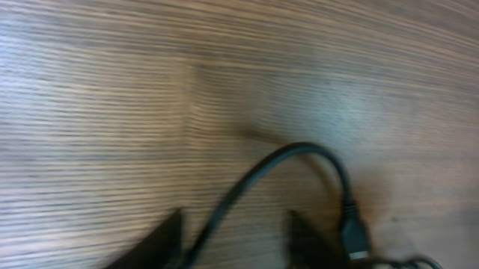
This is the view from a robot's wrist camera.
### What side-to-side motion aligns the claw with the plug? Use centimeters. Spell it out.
right: eight centimetres

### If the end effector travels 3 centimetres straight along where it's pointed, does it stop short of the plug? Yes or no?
yes

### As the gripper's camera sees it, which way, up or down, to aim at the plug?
down

